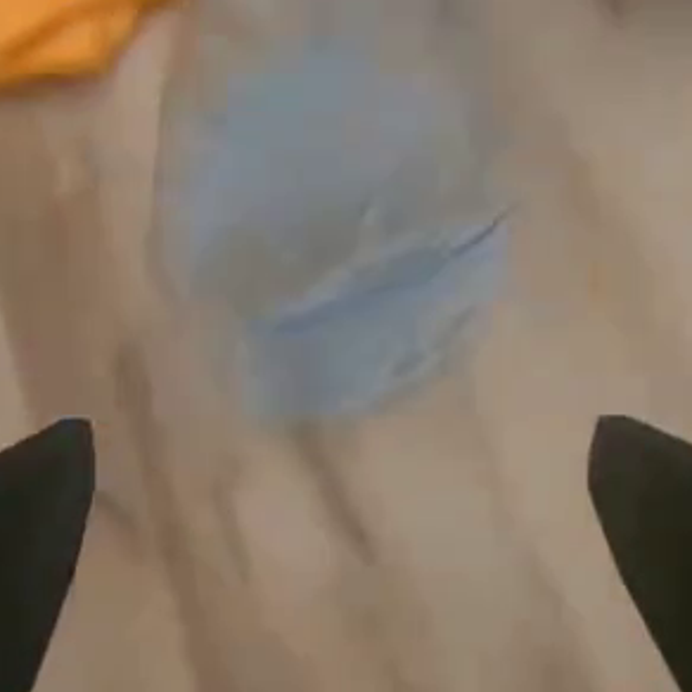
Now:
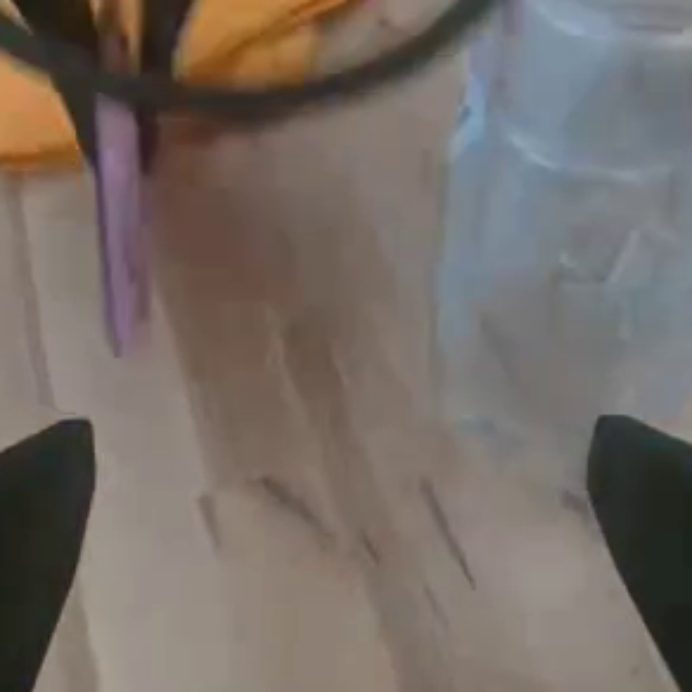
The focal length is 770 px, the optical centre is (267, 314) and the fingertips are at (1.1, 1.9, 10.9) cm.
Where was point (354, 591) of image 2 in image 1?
[155, 573]
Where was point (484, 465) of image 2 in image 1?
[265, 465]
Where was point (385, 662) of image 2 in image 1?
[180, 637]
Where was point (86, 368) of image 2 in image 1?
out of view
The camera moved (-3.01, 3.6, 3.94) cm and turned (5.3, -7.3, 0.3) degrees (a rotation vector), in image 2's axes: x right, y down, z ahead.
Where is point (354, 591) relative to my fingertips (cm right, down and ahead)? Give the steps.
Same point in image 1: (155, 573)
Lens distortion: small
With the camera's turn undone = (155, 573) rotated by (-5.3, 7.3, -0.3) degrees = (253, 652)
Disparity in x = 253 - 354 = -101 px
Pixels from centre = 253 - 267 = -14 px
Depth = (focal length * move right - pixels from centre * move ahead) / disparity = (770 * (-3.01) - (-14) * 3.94) / (-101) = (-2317.7 - (-55.16)) / (-101) = -2262.54 / (-101) = 22.4 cm
Right of the camera = (x - centre x) * depth / focal length = (354 - 267) * 22.4 / 770 = 2.5 cm
Down from the camera = (y - centre y) * depth / focal length = (591 - 314) * 22.4 / 770 = 8.1 cm
From the fingertips = (right, down, depth) - fingertips = (2.5, 8.1, 22.4) - (1.1, 1.9, 10.9) = (1.4, 6.2, 11.5) cm
Would the fingertips close on that exact spot? no
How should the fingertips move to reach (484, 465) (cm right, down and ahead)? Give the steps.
Same point in image 1: (265, 465)
Lens distortion: small
With the camera's turn undone = (265, 465) rotated by (-5.3, 7.3, -0.3) degrees = (366, 542)
Disparity in x = 366 - 484 = -118 px
Pixels from centre = 366 - 267 = 99 px
Depth = (focal length * move right - pixels from centre * move ahead) / disparity = (770 * (-3.01) - 99 * 3.94) / (-118) = (-2317.7 - 390.06) / (-118) = -2707.76 / (-118) = 22.9 cm
Right of the camera = (x - centre x) * depth / focal length = (484 - 267) * 22.9 / 770 = 6.5 cm
Down from the camera = (y - centre y) * depth / focal length = (465 - 314) * 22.9 / 770 = 4.5 cm
From the fingertips = (right, down, depth) - fingertips = (6.5, 4.5, 22.9) - (1.1, 1.9, 10.9) = (5.4, 2.6, 12.0) cm
Would the fingertips close on that exact spot? no
